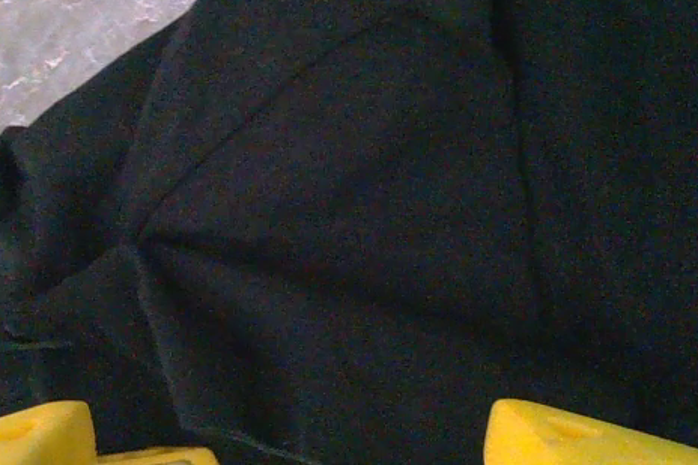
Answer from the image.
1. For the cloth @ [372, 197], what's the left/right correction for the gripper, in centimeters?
2.3 centimetres right
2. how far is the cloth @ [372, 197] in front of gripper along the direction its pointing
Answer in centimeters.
8.1 centimetres
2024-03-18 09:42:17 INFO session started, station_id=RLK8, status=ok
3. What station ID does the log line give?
RLK8
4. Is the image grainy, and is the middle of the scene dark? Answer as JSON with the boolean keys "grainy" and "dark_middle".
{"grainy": true, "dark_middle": true}
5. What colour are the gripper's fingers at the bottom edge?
Yellow
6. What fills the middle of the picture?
A piece of wrinkled fabric
